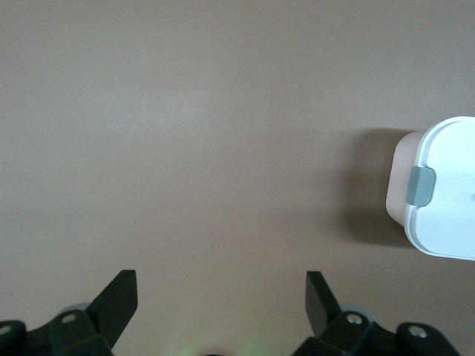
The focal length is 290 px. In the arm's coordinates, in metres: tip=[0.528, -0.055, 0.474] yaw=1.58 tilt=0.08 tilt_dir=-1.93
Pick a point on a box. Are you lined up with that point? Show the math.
Box: pixel (437, 197)
Where the gripper would land: (252, 197)
Error right in the image ≈ 0.298 m
Error up in the image ≈ 0.014 m
Image right, in the arm's axes = (cos(yaw), sin(yaw)) = (cos(1.58), sin(1.58)) = (-0.009, 1.000)
Image up, in the arm's axes = (-sin(yaw), cos(yaw)) = (-1.000, -0.009)
Move = error right × image right + error up × image up = 0.298 × (-0.009, 1.000) + 0.014 × (-1.000, -0.009) = (-0.017, 0.298) m
Goal = tip + move = (0.528, -0.055) + (-0.017, 0.298) = (0.511, 0.243) m
Distance to move = √((-0.017)² + 0.298²) = 0.298 m
Lined up (within 0.02 m)? 0.298 ≥ 0.02, so no
